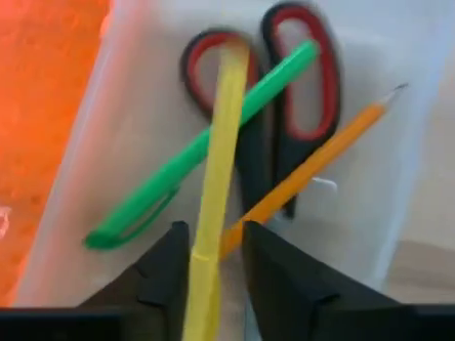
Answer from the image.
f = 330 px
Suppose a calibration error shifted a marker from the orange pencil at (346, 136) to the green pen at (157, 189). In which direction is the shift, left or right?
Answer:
left
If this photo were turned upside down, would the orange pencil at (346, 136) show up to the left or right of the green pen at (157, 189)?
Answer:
left
